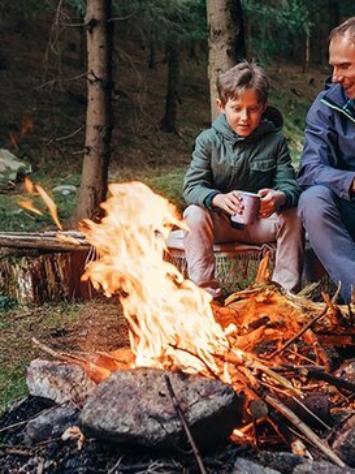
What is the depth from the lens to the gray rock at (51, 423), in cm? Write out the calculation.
Edge pixels: (23, 434), (78, 413)
Actual size across the line of sight ≈ 25.9 cm
Size in the image = √((78 − 23)² + (434 − 413)²) = 59 px
Focal length ≈ 690 px
Distance = focal length × actual size / size in the image = 690 × 25.9 / 59 = 302.9 cm
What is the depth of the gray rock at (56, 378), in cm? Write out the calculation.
Edge pixels: (25, 374), (94, 387)
Actual size across the line of sight ≈ 33.8 cm
Size in the image = √((94 − 25)² + (387 − 374)²) = 70 px
Distance = focal length × actual size / size in the image = 690 × 33.8 / 70 = 333.2 cm
